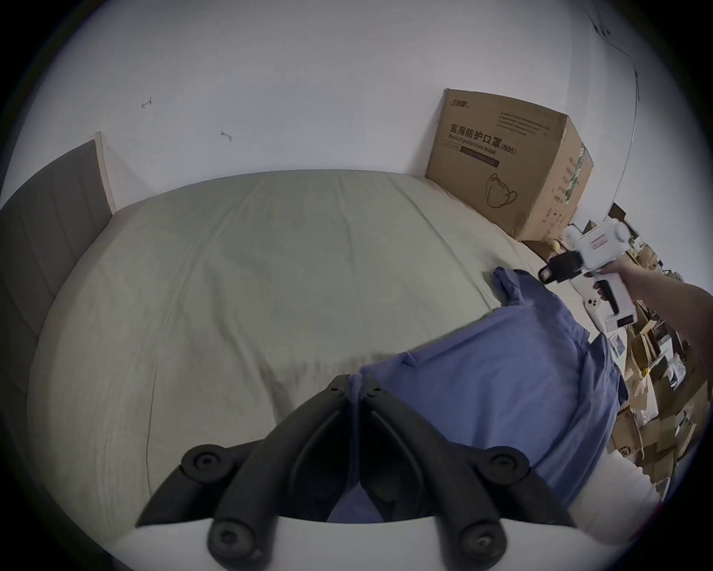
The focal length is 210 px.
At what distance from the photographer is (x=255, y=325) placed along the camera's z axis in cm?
23.8

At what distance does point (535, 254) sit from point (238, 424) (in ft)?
2.866

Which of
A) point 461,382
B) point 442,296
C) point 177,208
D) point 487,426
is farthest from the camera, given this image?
point 177,208

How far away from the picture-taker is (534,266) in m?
0.479

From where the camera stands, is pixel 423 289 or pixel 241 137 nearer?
pixel 423 289

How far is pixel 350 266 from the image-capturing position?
341mm

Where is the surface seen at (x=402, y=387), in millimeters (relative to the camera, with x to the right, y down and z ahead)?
(46, 101, 193)

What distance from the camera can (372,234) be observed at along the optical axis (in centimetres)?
42.3

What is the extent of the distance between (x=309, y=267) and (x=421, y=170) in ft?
3.089

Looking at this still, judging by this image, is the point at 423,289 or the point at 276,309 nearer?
the point at 276,309

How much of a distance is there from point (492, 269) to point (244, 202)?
0.632 m

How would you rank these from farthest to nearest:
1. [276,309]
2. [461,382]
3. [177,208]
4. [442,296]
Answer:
[177,208], [442,296], [276,309], [461,382]

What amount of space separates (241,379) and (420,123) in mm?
1123

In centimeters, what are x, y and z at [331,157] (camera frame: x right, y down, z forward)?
(-10.5, -54.2, 77.3)

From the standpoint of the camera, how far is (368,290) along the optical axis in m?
0.307

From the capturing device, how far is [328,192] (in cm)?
57.3

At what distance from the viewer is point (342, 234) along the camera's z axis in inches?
16.13

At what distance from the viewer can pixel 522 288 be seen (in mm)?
345

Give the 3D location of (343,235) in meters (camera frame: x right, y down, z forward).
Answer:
(-0.026, -0.101, 0.408)

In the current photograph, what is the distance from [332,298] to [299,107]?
76.7cm

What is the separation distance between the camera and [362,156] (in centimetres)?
81.3

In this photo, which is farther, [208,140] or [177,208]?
[208,140]

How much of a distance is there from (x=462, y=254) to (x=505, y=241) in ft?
0.941
